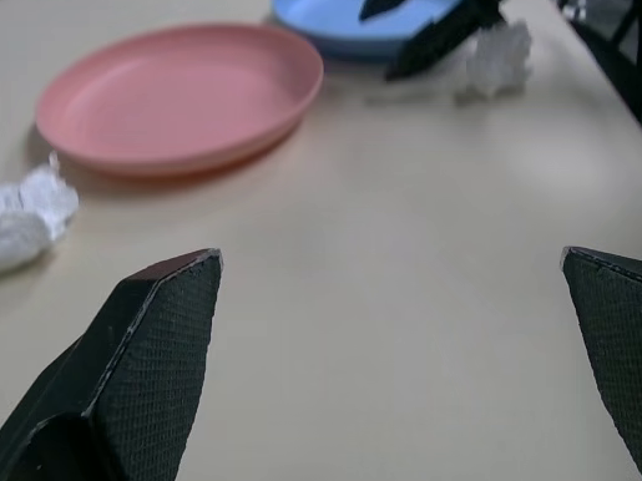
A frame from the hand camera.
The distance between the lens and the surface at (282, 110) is 325 mm.
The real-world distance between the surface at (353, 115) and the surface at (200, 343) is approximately 260 mm.
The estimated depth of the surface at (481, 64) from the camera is 338 mm.
